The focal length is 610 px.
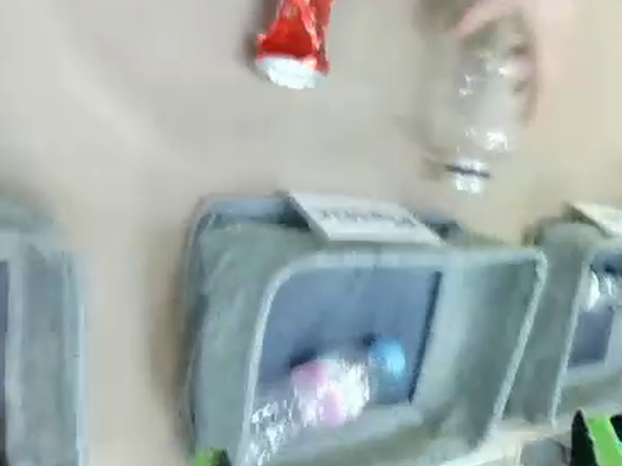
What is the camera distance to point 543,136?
62.8 cm

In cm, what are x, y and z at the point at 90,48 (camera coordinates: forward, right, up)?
(37.4, -14.5, 12.1)

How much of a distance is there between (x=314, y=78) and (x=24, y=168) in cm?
20.6

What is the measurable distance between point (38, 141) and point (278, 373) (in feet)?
0.870

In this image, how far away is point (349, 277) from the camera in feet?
1.710

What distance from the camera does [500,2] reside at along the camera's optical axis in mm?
445

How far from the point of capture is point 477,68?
511mm

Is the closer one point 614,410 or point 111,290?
point 111,290

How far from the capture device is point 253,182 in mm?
459

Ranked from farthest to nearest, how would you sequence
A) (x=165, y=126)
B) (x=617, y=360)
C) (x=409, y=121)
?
(x=617, y=360), (x=409, y=121), (x=165, y=126)

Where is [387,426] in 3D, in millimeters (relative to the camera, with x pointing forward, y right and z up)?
(573, 72, -187)

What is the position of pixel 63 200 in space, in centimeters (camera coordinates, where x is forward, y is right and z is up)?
(38.6, -16.4, 2.3)

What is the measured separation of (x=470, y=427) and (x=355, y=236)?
0.870 ft

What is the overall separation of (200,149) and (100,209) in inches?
3.23

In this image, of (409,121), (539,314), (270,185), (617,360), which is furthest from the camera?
(617,360)

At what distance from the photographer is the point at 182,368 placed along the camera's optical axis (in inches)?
18.02

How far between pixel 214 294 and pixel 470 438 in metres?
0.323

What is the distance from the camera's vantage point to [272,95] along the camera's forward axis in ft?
1.484

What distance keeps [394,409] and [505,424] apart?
0.557 feet

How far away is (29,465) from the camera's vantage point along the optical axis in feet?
1.266

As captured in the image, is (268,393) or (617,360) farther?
(617,360)

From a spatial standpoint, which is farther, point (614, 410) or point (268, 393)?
point (614, 410)

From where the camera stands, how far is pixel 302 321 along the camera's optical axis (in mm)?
504
